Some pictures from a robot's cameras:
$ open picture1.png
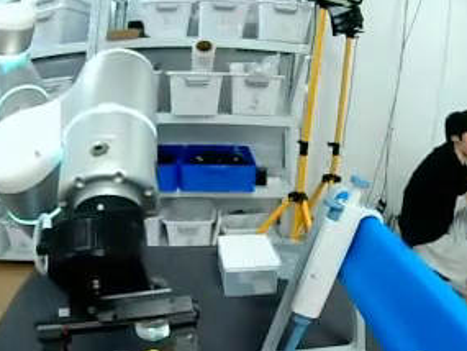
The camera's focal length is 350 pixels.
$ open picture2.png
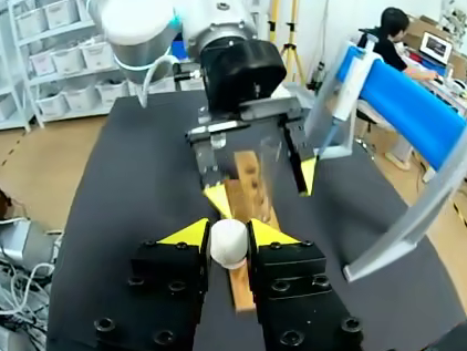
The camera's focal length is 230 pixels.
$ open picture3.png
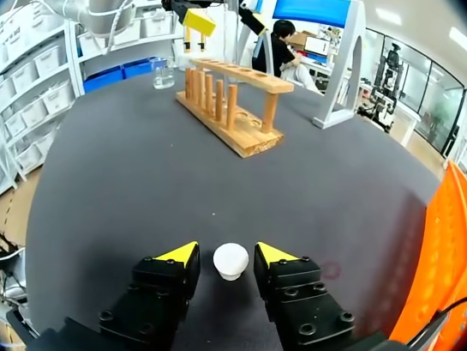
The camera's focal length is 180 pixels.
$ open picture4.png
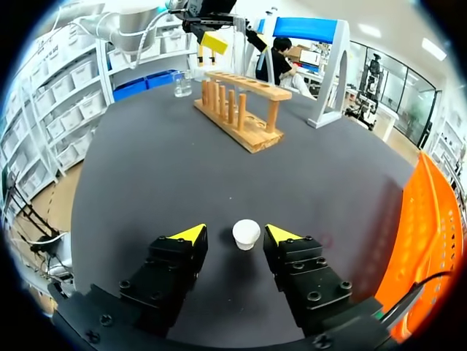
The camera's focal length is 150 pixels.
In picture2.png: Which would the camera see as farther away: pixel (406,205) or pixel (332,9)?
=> pixel (332,9)
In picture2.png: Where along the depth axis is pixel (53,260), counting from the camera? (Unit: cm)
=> 87.2 cm
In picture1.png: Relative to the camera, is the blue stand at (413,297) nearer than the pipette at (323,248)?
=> yep
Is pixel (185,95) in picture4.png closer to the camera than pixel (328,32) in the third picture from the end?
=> yep
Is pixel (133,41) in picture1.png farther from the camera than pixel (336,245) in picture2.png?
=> yep
